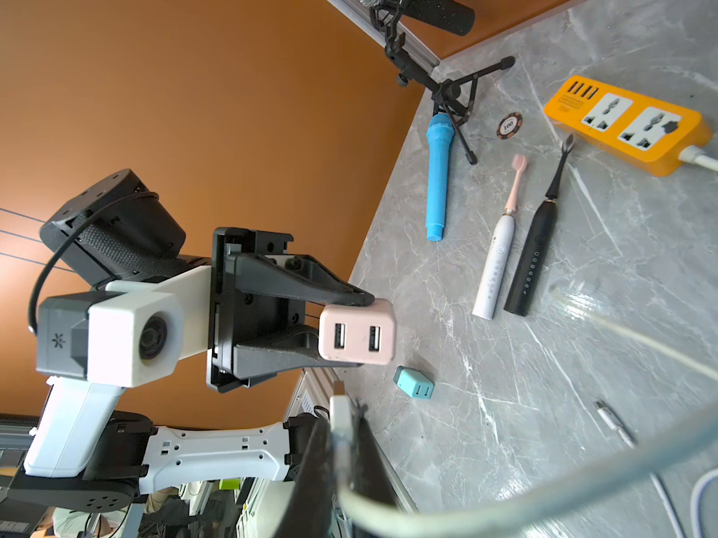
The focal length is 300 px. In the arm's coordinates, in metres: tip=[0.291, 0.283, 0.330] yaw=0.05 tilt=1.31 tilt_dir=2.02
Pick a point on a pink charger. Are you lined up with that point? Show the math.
Pink charger: pixel (356, 329)
Going straight down, the gripper lands at: (681, 478)
Offset right in the image ≈ -0.027 m
Offset up in the image ≈ 0.049 m
Image right, in the arm's axes = (cos(yaw), sin(yaw)) = (cos(0.05), sin(0.05)) = (0.999, 0.050)
Image up, in the arm's axes = (-sin(yaw), cos(yaw)) = (-0.050, 0.999)
Move = offset right · image right + offset up · image up = -0.027 · (0.999, 0.050) + 0.049 · (-0.050, 0.999) = (-0.029, 0.048) m
New position = tip + move = (0.291, 0.283) + (-0.029, 0.048) = (0.262, 0.331) m
Length of the move = √((-0.029)² + 0.048²) = 0.056 m
Lined up (within 0.02 m)? 0.056 ≥ 0.02, so no
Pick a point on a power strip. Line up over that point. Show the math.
Power strip: pixel (637, 126)
Going straight down, the gripper lands at: (681, 478)
Offset right in the image ≈ 0.114 m, ignoring height (the point only appears left of the landing spot because of the viewpoint)
Offset up in the image ≈ 0.269 m
Image right, in the arm's axes = (cos(yaw), sin(yaw)) = (cos(0.05), sin(0.05)) = (0.999, 0.050)
Image up, in the arm's axes = (-sin(yaw), cos(yaw)) = (-0.050, 0.999)
Move = offset right · image right + offset up · image up = 0.114 · (0.999, 0.050) + 0.269 · (-0.050, 0.999) = (0.100, 0.274) m
New position = tip + move = (0.291, 0.283) + (0.100, 0.274) = (0.391, 0.557) m
Length of the move = √(0.100² + 0.274²) = 0.292 m
Already lined up (within 0.02 m)? 0.292 ≥ 0.02, so no
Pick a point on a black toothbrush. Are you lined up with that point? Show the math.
Black toothbrush: pixel (541, 230)
Going straight down, the gripper lands at: (681, 478)
Offset right in the image ≈ -0.004 m
Offset up in the image ≈ 0.233 m
Image right, in the arm's axes = (cos(yaw), sin(yaw)) = (cos(0.05), sin(0.05)) = (0.999, 0.050)
Image up, in the arm's axes = (-sin(yaw), cos(yaw)) = (-0.050, 0.999)
Move = offset right · image right + offset up · image up = -0.004 · (0.999, 0.050) + 0.233 · (-0.050, 0.999) = (-0.016, 0.233) m
New position = tip + move = (0.291, 0.283) + (-0.016, 0.233) = (0.275, 0.516) m
Length of the move = √((-0.016)² + 0.233²) = 0.234 m
Lined up (within 0.02 m)? 0.234 ≥ 0.02, so no
